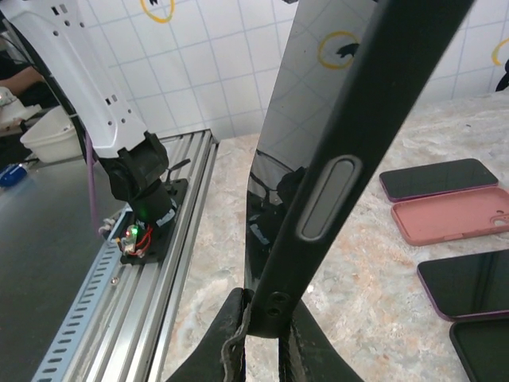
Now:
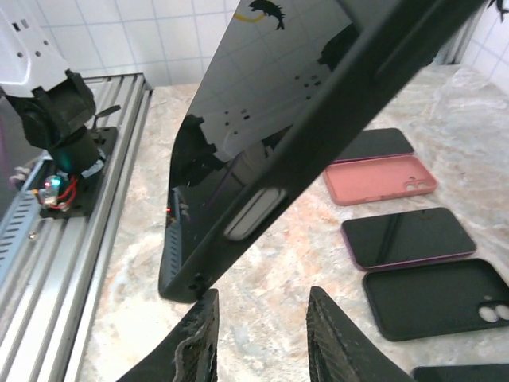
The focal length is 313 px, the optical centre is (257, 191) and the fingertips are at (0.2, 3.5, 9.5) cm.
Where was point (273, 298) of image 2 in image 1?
[345, 350]
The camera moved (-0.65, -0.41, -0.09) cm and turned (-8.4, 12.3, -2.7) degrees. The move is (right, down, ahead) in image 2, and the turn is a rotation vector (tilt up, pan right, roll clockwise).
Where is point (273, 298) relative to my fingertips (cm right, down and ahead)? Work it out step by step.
In image 1: (345, 350)
Lens distortion: small
Corrected for the turn = (345, 350) rotated by (8.4, -12.3, 2.7) degrees = (267, 294)
Disparity in x = 267 - 273 = -6 px, too small to triangulate
Depth ≈ 33.5 cm
Right of the camera ≈ 1.8 cm
Down from the camera ≈ 11.6 cm
From the fingertips = (right, down, depth) - fingertips = (1.8, 11.6, 33.5) - (0.2, 3.5, 9.5) = (1.6, 8.1, 24.0) cm
Between the fingers? no
